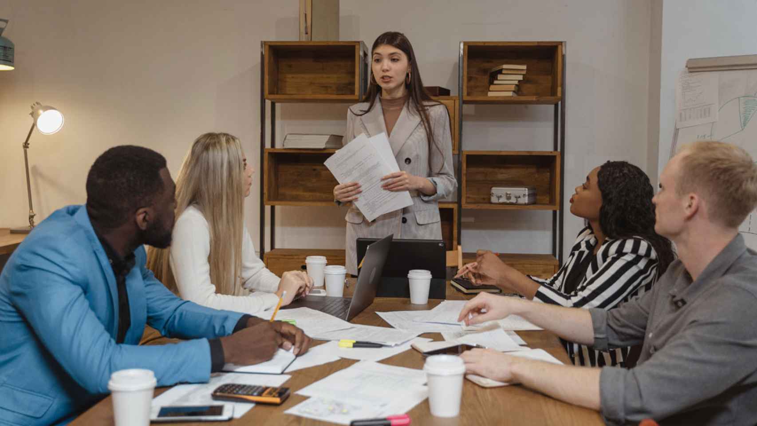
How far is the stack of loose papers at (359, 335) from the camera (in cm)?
169.6
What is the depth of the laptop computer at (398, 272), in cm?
228.3
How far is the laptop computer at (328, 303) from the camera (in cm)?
202.1
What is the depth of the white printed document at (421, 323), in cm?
187.1
